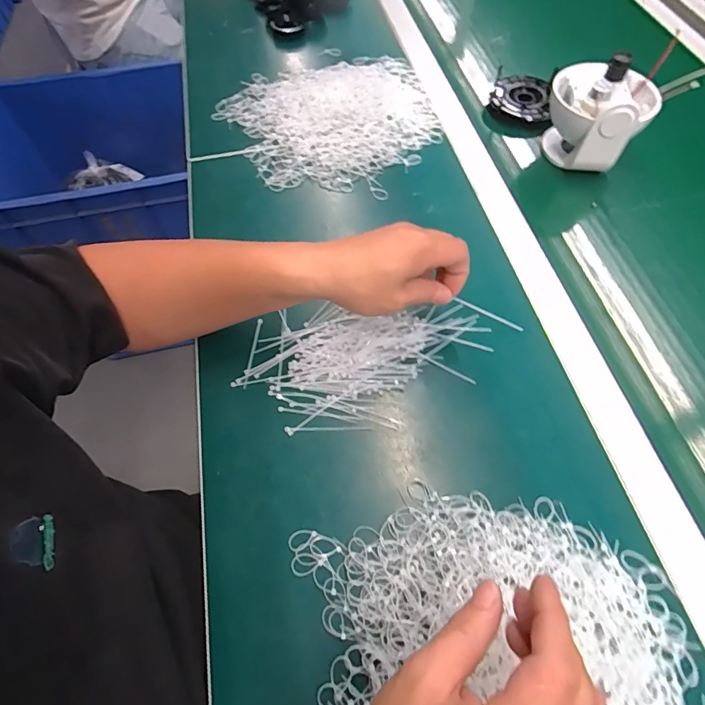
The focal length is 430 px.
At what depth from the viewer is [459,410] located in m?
0.393

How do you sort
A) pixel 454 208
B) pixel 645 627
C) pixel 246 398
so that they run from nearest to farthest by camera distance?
1. pixel 645 627
2. pixel 246 398
3. pixel 454 208

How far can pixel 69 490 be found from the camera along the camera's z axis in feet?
0.856

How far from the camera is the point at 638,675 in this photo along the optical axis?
0.282 m

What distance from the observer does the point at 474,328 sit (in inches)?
17.04

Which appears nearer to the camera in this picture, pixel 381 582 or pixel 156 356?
pixel 381 582

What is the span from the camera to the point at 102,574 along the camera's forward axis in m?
0.263

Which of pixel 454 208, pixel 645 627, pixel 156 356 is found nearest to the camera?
pixel 645 627

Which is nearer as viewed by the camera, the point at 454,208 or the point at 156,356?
the point at 454,208

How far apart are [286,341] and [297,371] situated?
0.038 metres

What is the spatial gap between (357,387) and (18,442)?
25.5 centimetres

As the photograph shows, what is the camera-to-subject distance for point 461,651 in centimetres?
21.7

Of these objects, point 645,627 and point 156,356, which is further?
point 156,356

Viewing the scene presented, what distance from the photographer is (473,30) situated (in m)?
1.281

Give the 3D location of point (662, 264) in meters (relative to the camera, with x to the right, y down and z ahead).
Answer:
(0.341, -0.097, 0.470)

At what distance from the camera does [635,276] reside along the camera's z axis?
461 mm

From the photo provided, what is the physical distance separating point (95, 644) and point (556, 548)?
0.313 metres

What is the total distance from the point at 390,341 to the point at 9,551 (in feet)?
1.037

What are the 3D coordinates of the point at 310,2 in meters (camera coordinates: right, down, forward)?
(-0.071, -0.592, 0.722)

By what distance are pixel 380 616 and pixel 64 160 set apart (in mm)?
1291

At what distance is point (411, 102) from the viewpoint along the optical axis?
60.5 centimetres

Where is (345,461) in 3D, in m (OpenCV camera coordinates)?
(-0.007, 0.095, 0.373)

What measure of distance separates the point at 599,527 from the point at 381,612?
0.184 metres
